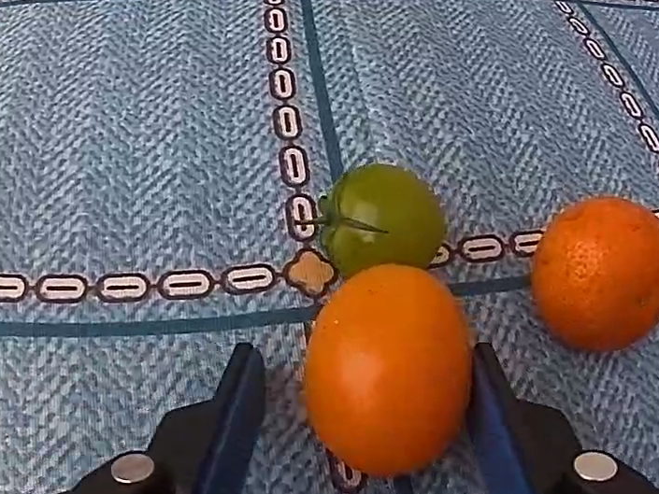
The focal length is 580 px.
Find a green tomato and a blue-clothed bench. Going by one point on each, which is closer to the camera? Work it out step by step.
Green tomato: pixel (385, 216), depth ≈ 12.9 cm
Blue-clothed bench: pixel (38, 127), depth ≈ 15.2 cm
Comparison: 12.9 < 15.2
Answer: green tomato
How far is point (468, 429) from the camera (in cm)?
11.3
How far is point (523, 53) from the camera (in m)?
0.20
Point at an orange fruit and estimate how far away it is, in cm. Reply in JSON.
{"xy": [388, 368], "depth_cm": 10.0}
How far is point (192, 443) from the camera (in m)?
0.09
